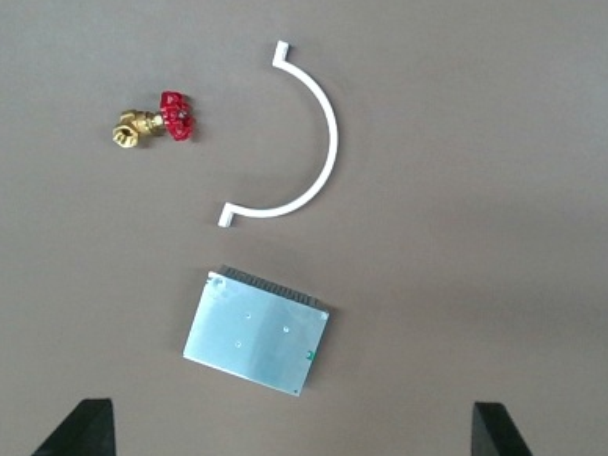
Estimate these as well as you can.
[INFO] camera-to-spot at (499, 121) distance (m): 0.62
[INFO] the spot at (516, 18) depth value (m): 0.60
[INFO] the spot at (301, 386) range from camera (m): 0.65
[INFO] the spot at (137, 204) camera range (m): 0.66
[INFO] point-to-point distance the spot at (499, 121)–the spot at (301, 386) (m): 0.35
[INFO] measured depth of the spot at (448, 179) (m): 0.63
